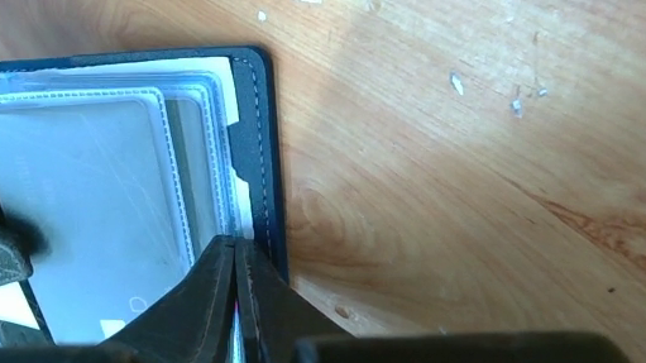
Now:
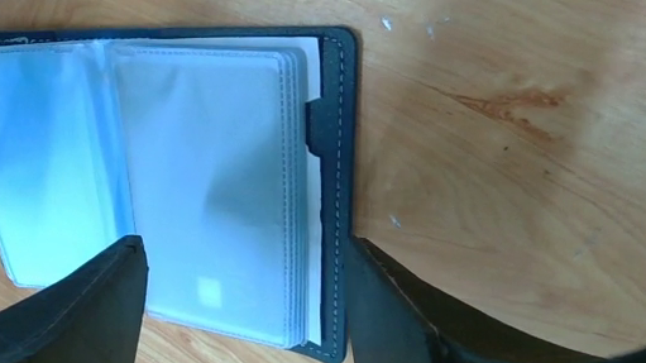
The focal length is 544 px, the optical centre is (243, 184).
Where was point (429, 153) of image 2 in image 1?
[498, 266]
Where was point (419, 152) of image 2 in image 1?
[484, 261]
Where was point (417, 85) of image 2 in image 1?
[491, 174]
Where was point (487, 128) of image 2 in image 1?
[585, 255]
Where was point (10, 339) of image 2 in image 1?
on the gripper
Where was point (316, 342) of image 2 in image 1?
out of view
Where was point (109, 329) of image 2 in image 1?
on the gripper
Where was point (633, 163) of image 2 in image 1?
out of view
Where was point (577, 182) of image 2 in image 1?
out of view
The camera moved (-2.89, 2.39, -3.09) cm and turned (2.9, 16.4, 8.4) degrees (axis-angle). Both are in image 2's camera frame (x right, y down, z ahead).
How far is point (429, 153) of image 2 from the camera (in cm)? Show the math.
Same point in image 1: (498, 266)
Lens distortion: small
With the camera's turn undone = (498, 266) rotated by (-2.9, -16.4, -8.4) degrees = (338, 262)
Disparity in y = 262 − 153 = 109 px
Pixels from centre = 262 − 184 = 78 px
Depth = (focal length × move down − pixels from centre × move ahead) / disparity = (544 × 2.39 − 78 × (-3.09)) / 109 = (1300.16 − (-241.02)) / 109 = 1541.18 / 109 = 14.1 cm
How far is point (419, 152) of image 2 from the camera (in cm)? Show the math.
Same point in image 1: (484, 261)
Lens distortion: small
With the camera's turn undone = (484, 261) rotated by (-2.9, -16.4, -8.4) degrees = (326, 259)
Disparity in y = 259 − 152 = 107 px
Pixels from centre = 259 − 184 = 75 px
Depth = (focal length × move down − pixels from centre × move ahead) / disparity = (544 × 2.39 − 75 × (-3.09)) / 107 = (1300.16 − (-231.75)) / 107 = 1531.91 / 107 = 14.3 cm
